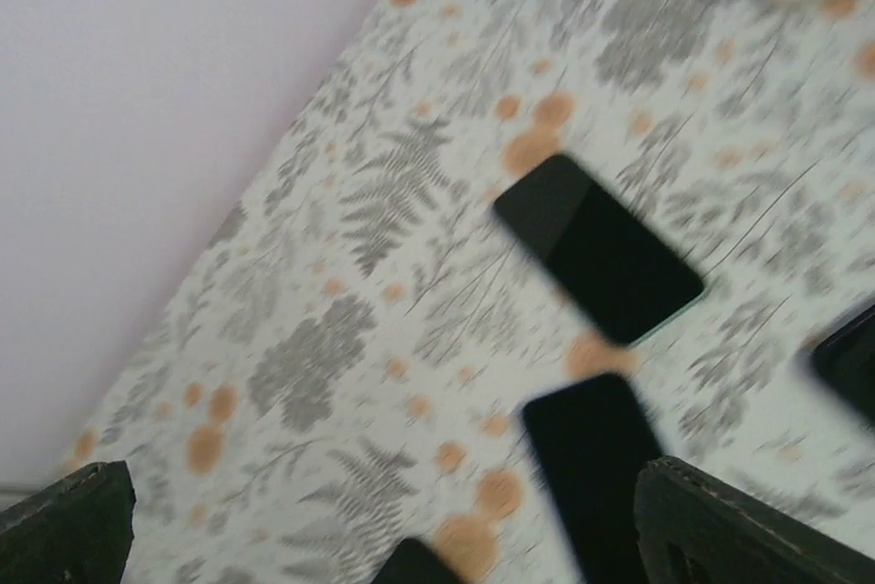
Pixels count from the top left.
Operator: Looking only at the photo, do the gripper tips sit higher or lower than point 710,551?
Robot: higher
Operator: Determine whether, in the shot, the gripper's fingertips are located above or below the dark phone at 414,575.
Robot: above
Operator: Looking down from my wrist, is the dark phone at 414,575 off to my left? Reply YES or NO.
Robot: NO
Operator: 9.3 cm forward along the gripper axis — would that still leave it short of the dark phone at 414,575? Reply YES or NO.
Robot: YES
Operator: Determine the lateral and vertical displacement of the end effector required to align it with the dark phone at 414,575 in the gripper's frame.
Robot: right: 2.3 cm / down: 23.2 cm
